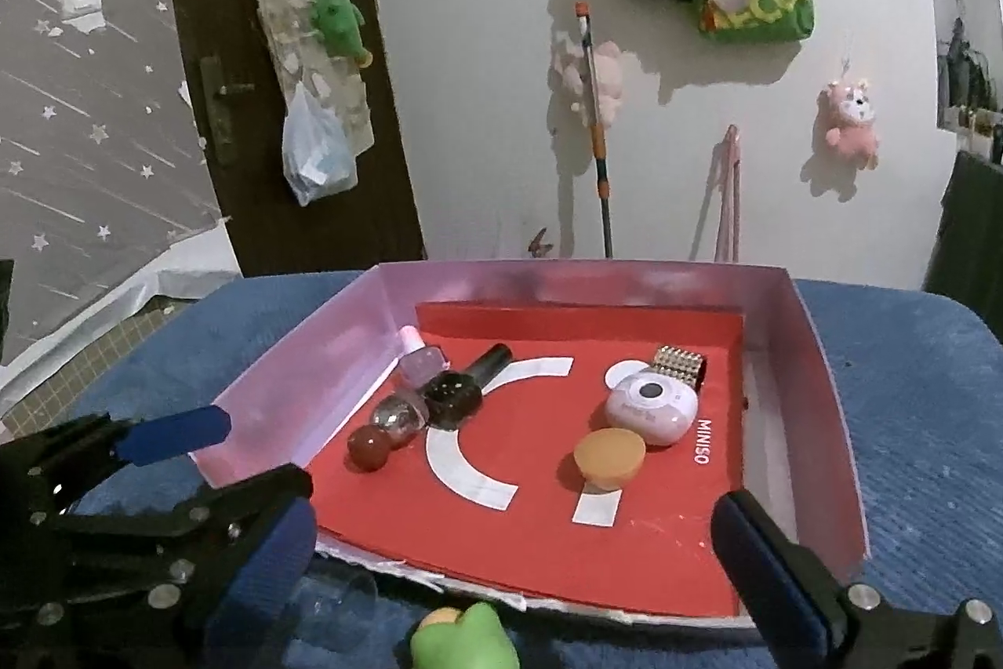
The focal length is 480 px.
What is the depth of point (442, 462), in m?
0.280
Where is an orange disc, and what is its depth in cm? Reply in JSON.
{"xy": [609, 456], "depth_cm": 24.1}
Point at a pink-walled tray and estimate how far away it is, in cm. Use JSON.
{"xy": [825, 401], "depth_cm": 18.4}
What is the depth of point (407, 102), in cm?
143.1
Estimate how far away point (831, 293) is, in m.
0.375
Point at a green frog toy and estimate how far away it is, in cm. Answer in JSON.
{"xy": [464, 668], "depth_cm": 14.5}
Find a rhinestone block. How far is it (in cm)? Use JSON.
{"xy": [680, 366], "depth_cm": 28.0}
